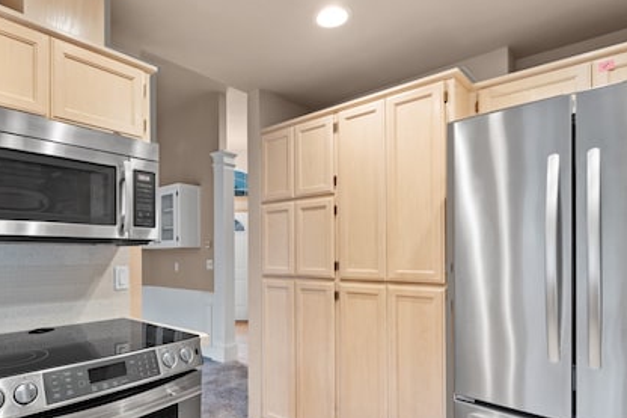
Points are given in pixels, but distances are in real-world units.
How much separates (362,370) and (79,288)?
5.62ft

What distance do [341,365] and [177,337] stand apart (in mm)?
1368

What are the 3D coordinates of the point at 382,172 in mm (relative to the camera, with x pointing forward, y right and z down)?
(2582, 388, -202)

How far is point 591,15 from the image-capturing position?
249 cm

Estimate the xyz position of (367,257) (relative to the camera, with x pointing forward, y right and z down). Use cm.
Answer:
(260, 31, 31)

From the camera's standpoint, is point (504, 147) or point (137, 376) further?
point (504, 147)

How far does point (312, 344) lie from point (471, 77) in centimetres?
189

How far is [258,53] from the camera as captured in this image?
269 cm

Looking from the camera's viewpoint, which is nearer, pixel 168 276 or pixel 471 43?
pixel 471 43

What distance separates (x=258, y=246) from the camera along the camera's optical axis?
314cm

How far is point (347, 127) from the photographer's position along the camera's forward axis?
9.06ft

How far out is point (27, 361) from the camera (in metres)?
1.22

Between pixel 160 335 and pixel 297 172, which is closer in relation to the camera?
pixel 160 335

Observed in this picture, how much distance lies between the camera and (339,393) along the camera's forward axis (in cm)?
262

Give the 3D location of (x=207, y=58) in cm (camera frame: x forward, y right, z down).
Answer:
(271, -70, -95)

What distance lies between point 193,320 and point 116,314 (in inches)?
123

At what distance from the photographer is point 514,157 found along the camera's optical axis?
1.83 m

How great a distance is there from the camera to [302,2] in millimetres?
2213

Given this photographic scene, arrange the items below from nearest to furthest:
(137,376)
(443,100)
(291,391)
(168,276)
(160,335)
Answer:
(137,376) → (160,335) → (443,100) → (291,391) → (168,276)

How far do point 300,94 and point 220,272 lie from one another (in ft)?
7.75

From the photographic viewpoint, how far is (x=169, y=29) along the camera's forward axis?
236cm

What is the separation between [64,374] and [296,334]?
1.89 metres

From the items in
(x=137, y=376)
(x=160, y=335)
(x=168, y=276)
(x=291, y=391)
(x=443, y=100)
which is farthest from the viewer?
(x=168, y=276)
